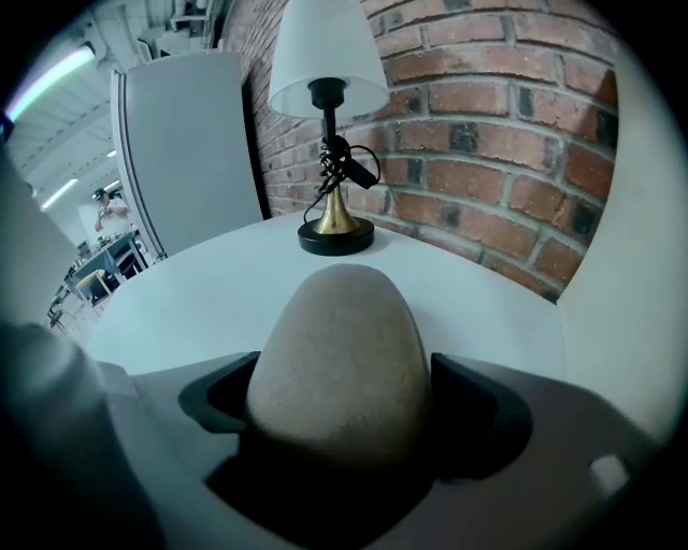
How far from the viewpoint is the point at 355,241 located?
23.1cm

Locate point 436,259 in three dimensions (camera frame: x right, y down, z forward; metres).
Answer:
(0.138, -0.022, 0.220)

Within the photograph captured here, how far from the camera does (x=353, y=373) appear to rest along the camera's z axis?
61 mm

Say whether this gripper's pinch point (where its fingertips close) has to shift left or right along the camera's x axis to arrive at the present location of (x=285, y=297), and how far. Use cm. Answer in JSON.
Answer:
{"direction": "left", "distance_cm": 5.8}

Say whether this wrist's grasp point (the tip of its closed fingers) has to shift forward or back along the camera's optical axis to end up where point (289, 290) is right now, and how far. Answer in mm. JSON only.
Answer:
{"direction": "forward", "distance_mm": 76}

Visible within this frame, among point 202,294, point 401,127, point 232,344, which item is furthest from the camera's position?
point 401,127

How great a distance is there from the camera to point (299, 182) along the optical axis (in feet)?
1.632

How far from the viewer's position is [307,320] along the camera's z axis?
83 mm

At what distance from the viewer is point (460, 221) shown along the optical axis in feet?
0.686

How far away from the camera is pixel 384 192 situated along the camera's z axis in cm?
29.0

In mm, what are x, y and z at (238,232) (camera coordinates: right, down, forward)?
(-274, -109, 371)

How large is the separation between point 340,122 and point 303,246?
0.953 ft

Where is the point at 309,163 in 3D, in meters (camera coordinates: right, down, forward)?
(-0.101, -0.325, 0.416)

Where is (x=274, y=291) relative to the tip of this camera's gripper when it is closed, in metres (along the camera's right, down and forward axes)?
(-0.074, -0.033, 0.075)

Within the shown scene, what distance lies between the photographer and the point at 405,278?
0.189m

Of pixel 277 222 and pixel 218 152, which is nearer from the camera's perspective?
pixel 277 222

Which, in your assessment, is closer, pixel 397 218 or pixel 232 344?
pixel 232 344

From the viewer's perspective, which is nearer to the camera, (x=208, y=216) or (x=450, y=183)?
(x=450, y=183)

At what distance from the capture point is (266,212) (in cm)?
86.7

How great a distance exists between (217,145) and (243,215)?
0.334m

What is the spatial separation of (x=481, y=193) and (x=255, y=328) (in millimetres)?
319

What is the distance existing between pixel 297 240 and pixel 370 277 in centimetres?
22.7

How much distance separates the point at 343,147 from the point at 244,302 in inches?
9.53

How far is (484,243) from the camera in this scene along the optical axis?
0.194 meters

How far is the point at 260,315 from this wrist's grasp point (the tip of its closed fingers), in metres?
0.091

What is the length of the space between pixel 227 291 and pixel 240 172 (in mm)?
692

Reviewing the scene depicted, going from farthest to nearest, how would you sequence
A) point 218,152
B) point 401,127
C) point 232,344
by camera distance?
point 218,152 → point 401,127 → point 232,344
